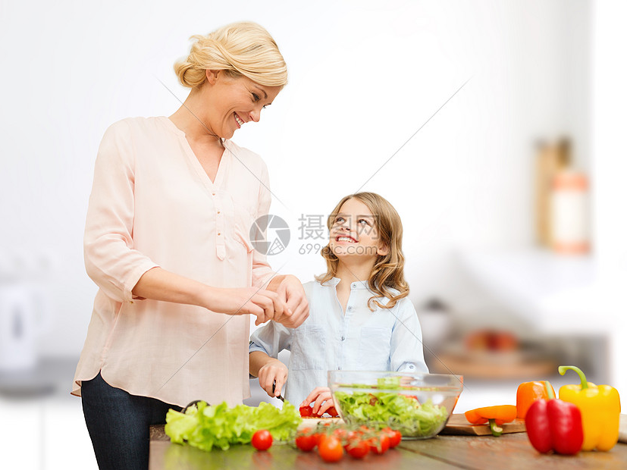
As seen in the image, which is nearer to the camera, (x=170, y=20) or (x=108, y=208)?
(x=108, y=208)

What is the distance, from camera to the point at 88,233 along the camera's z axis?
113 centimetres

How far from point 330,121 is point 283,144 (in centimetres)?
18

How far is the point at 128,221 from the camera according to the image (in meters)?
1.17

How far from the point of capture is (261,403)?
0.95 m

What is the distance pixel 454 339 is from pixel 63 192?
1.33 m

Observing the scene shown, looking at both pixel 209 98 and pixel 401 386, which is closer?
pixel 401 386

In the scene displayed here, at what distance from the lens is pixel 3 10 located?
1.97m

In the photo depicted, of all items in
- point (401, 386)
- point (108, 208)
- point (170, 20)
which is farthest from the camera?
point (170, 20)

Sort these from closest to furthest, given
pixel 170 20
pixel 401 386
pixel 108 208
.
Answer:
pixel 401 386 → pixel 108 208 → pixel 170 20

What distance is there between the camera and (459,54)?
2.28 meters

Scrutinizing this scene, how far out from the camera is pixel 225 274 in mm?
1261

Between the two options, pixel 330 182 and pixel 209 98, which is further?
pixel 330 182

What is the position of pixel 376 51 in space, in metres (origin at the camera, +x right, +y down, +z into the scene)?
(0.21, -0.60, 2.22)

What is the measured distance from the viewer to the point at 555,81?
7.70ft

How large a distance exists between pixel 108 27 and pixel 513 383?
68.5 inches

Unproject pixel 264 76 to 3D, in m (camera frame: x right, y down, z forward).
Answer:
(-0.09, -0.29, 1.24)

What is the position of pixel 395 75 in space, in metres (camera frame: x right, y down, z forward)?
(0.27, -0.53, 2.23)

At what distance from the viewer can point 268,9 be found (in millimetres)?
2141

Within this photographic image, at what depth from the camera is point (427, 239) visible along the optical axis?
2242 mm

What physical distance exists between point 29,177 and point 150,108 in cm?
40

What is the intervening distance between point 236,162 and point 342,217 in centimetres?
42

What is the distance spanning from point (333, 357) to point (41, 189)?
1008 mm
